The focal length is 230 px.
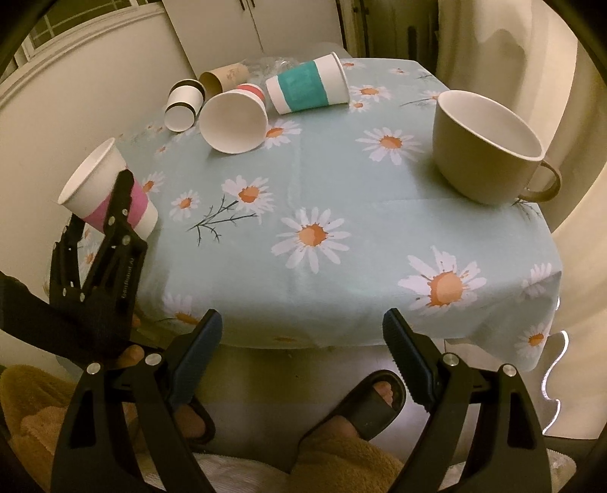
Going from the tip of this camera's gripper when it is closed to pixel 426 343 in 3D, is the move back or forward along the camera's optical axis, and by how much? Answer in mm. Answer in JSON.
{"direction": "back", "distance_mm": 49}

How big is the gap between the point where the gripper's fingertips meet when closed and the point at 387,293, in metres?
0.06

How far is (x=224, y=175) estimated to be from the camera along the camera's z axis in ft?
0.74

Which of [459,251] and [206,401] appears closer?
[459,251]

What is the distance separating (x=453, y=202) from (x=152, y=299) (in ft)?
0.89

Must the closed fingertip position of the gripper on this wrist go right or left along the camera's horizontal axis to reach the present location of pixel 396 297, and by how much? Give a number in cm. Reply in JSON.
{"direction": "right", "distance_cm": 6.0}

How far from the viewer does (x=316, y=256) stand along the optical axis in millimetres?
161

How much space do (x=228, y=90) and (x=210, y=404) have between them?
0.71m

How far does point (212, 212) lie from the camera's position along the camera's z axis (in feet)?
0.66

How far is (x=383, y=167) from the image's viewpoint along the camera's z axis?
0.19 m

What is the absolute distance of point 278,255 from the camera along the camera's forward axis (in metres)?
0.17

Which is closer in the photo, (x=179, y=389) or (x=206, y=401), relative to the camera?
(x=179, y=389)

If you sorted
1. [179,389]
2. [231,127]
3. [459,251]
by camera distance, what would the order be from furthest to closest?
[231,127] > [459,251] > [179,389]

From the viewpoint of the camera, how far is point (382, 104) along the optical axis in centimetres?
24.4

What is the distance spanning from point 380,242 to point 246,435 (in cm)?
57.3

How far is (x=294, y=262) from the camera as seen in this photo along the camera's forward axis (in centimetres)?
16.2

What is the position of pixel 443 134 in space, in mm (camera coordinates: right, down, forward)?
(107, -88, 135)

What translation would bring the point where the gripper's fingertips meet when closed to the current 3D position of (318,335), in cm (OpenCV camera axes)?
(1.2, 2.8, 4.0)

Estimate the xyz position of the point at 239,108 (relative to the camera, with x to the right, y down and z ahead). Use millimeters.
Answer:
(-62, -144, 197)

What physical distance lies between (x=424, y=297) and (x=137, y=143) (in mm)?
550

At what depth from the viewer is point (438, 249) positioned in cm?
14.4

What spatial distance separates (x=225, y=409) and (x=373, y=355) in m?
0.39

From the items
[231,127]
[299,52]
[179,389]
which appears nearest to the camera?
[179,389]

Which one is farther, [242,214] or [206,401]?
[206,401]

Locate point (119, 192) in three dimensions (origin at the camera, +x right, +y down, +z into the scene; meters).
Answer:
(-0.137, -0.045, 0.133)

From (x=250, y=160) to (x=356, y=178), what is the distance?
0.372 ft

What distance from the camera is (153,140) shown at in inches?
13.40
